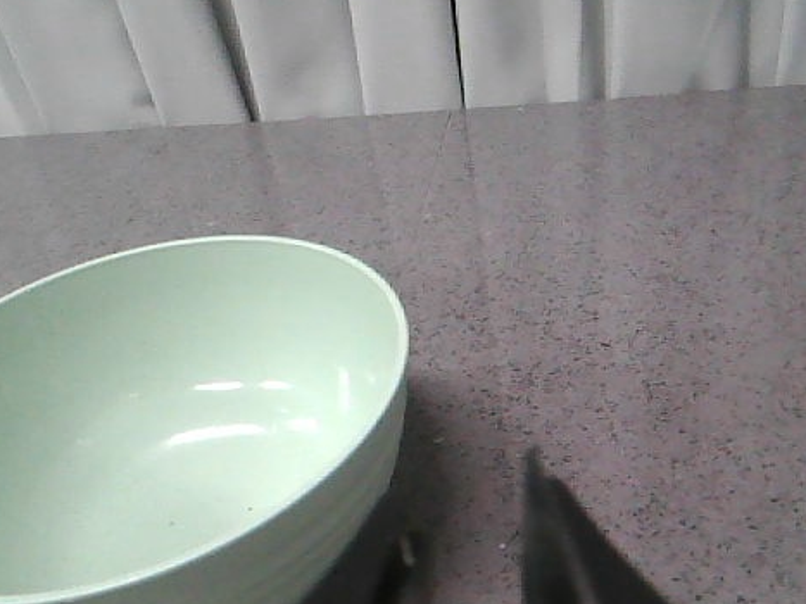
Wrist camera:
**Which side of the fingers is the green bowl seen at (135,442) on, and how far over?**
152 millimeters left

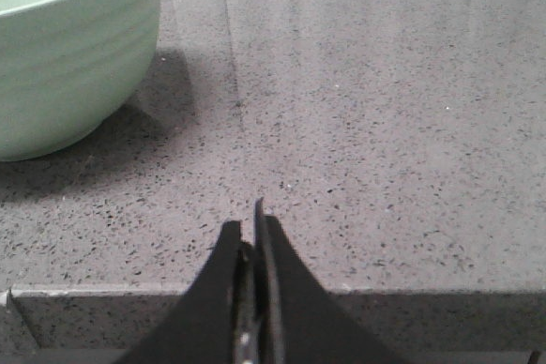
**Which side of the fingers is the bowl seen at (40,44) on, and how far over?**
90 millimeters left

